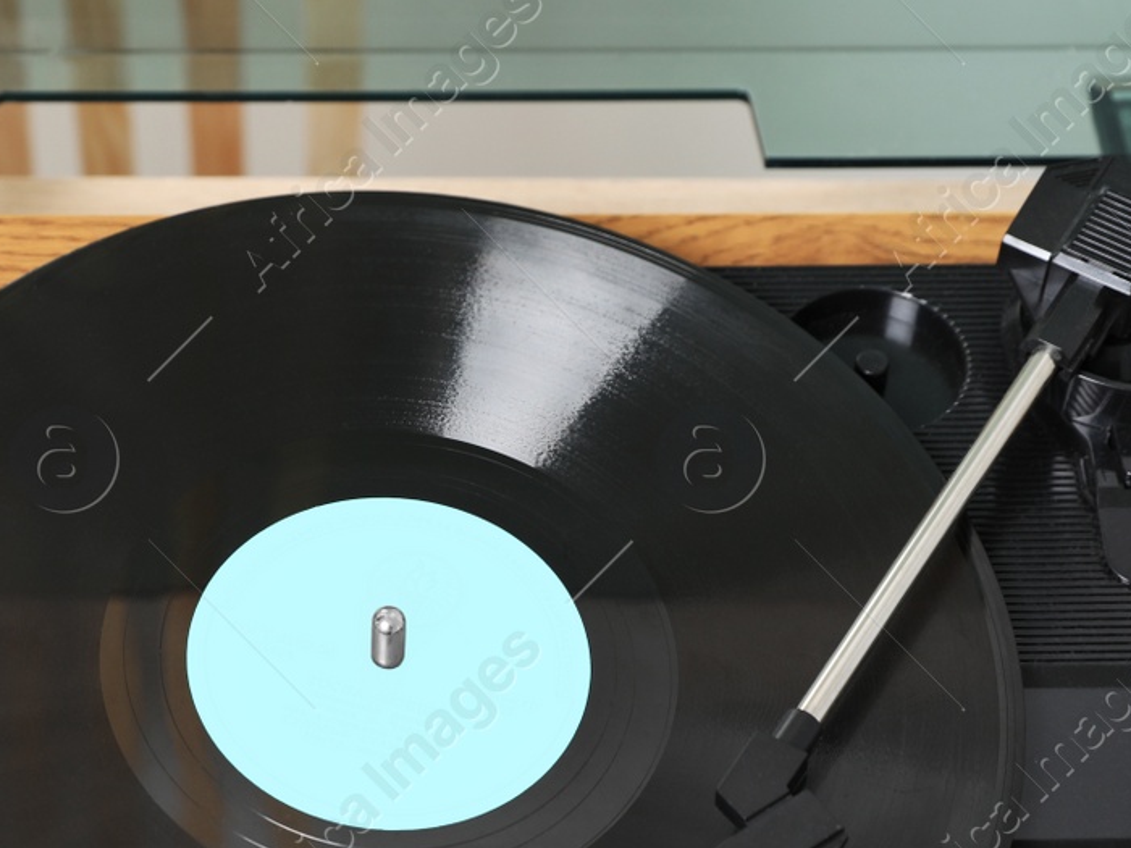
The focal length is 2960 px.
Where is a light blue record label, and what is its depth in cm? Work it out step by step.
Pixel: (409, 709)
Opposite edges: (193, 648), (590, 684)
Size in pixels = √((590 - 193)² + (684 - 648)²) = 399 px
Real size ≈ 10.0 cm
Distance = focal length · real size / size in pixels = 2960 · 10.0 / 399 = 74.2 cm
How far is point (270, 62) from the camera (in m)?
0.859
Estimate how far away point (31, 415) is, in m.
0.743
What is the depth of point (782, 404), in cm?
75.5
